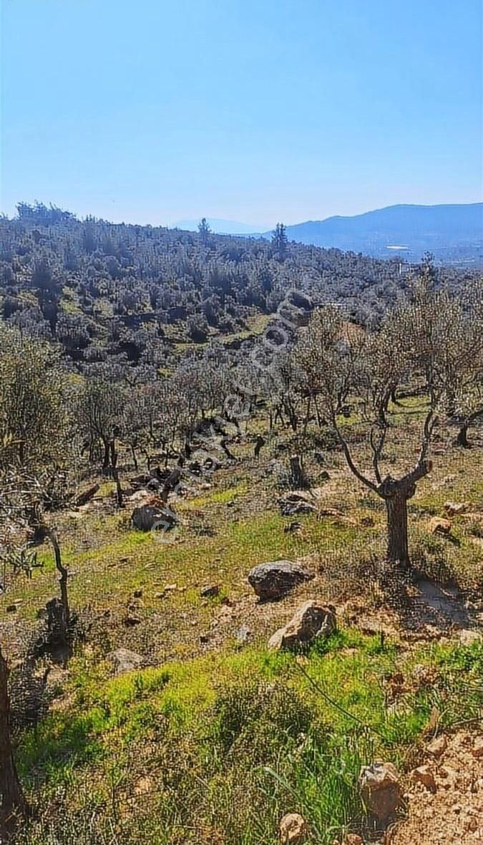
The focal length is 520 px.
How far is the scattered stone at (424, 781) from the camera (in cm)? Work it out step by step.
Edge pixels: (427, 766), (427, 791)
Physical size ≈ 20.7 cm
Apparent size = 791 - 766 = 25 px
Distance from the camera = focal length × physical size / apparent size = 520 × 20.7 / 25 = 430.6 cm
